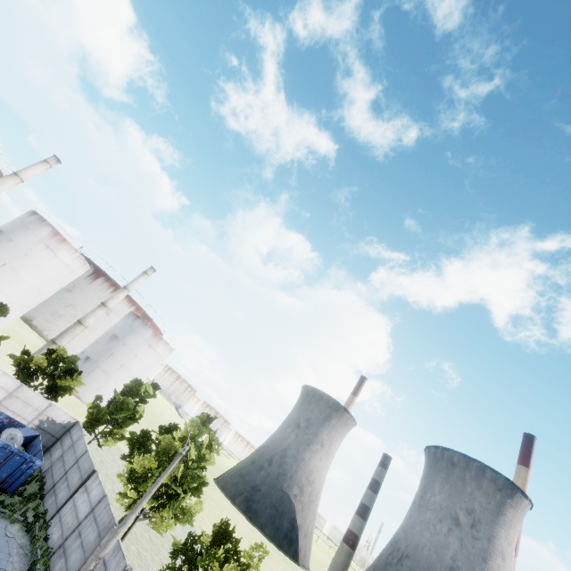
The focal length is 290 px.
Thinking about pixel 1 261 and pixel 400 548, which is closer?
pixel 1 261

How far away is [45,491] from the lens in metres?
21.2

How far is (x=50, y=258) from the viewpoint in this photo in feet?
155

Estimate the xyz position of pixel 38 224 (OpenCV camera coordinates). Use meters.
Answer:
(-40.58, -10.05, 46.97)

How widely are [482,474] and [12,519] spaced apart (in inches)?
3481

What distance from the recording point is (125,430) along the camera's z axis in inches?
1107

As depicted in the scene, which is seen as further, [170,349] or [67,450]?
[170,349]

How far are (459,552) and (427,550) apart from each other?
619 cm

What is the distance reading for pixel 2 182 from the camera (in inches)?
1736

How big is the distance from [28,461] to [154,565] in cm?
1474

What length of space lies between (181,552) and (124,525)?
343 centimetres

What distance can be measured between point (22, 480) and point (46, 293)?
135 ft

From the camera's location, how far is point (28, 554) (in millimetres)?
15820

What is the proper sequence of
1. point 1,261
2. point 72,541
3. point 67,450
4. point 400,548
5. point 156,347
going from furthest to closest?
1. point 400,548
2. point 156,347
3. point 1,261
4. point 67,450
5. point 72,541

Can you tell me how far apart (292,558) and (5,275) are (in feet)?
308

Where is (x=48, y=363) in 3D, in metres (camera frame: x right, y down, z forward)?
(-23.31, 7.68, 28.09)

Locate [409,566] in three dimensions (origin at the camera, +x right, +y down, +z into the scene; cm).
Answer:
(2680, 6060, 6147)

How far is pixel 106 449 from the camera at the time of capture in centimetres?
4041

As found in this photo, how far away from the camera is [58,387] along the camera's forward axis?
28.7 meters

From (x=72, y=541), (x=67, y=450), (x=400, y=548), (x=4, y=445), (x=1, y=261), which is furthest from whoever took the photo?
(x=400, y=548)

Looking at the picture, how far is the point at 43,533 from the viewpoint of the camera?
18000 millimetres

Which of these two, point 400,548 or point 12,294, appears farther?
point 400,548

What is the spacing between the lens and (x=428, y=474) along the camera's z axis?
76562mm
